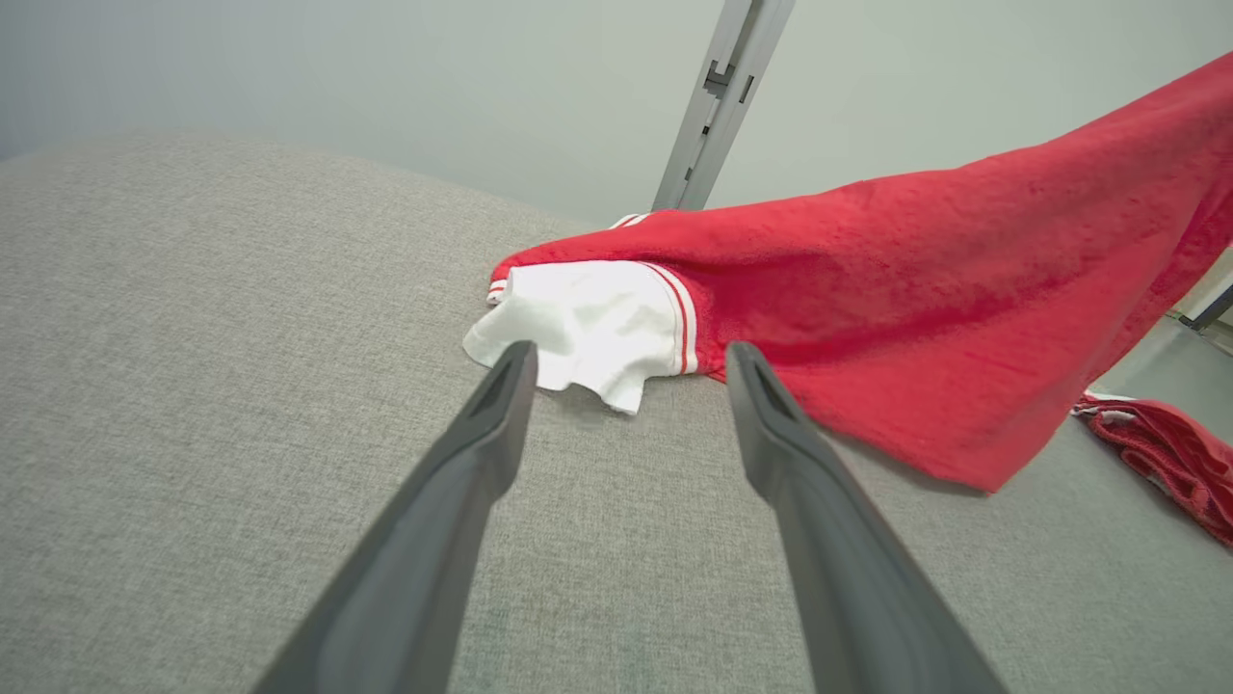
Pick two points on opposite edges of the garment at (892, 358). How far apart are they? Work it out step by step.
Actual size ≈ 16.4 cm
Endpoints: (845, 186), (923, 470)
Apparent size = √((923 - 845)² + (470 - 186)²) = 295 px
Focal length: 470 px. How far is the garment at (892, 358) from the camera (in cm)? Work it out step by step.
Distance from the camera = focal length · actual size / apparent size = 470 · 16.4 / 295 = 26.1 cm
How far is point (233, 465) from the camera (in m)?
0.16
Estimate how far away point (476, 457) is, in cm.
7.4
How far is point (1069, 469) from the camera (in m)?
0.33
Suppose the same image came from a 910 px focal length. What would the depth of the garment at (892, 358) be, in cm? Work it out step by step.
Distance from the camera = focal length · actual size / apparent size = 910 · 16.4 / 295 = 50.6 cm
